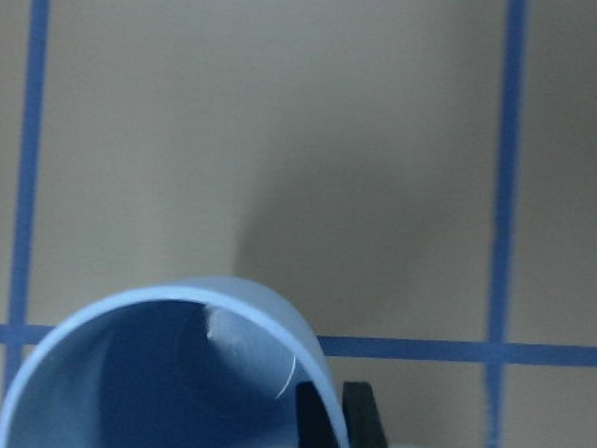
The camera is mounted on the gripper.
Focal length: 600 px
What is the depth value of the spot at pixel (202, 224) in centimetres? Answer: 31.3
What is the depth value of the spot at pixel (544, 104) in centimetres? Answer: 31.2
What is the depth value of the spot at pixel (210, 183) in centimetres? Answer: 31.2
